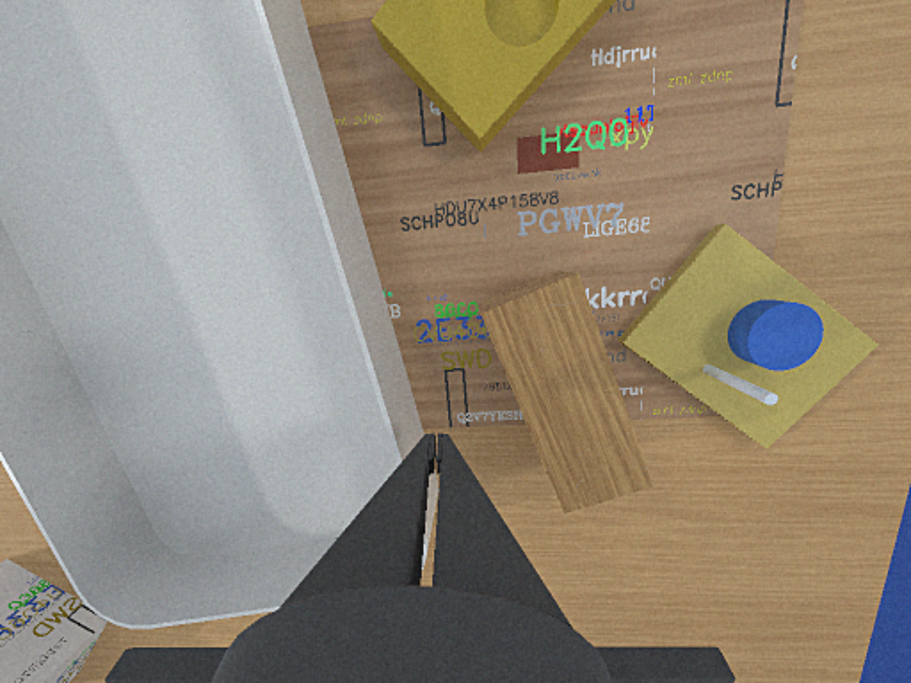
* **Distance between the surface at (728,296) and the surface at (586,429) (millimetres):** 102
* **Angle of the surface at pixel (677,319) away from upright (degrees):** 90
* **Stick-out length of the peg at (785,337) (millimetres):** 14
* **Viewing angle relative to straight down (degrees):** 14
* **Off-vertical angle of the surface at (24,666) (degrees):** 0
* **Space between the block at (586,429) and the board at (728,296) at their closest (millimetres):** 17
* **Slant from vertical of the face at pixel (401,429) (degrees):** 1
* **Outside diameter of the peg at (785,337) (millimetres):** 33
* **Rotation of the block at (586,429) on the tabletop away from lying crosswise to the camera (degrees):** 67
